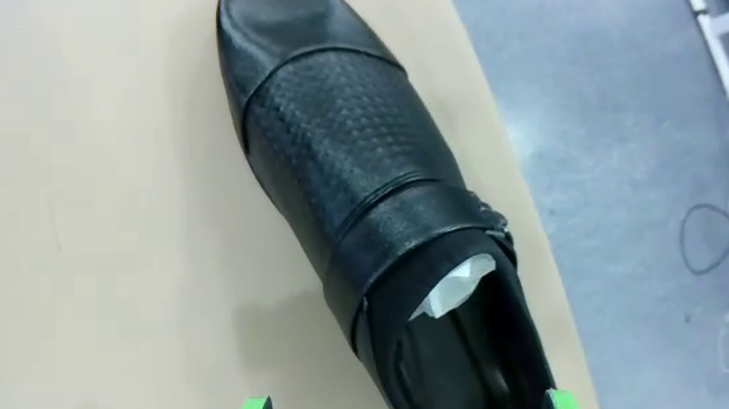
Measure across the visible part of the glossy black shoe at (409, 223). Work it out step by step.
Real size: about 6.5 cm
Edge pixels: (318, 274), (468, 191)
Size in pixels = sqrt((468 - 318)^2 + (274 - 191)^2) = 171 px
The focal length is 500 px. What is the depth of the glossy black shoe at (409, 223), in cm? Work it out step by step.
Depth = focal length * real size / size in pixels = 500 * 6.5 / 171 = 19.0 cm
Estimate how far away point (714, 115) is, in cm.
144.7
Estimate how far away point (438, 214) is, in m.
0.169
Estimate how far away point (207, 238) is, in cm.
23.1
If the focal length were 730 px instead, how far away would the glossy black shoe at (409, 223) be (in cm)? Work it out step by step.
Depth = focal length * real size / size in pixels = 730 * 6.5 / 171 = 27.7 cm
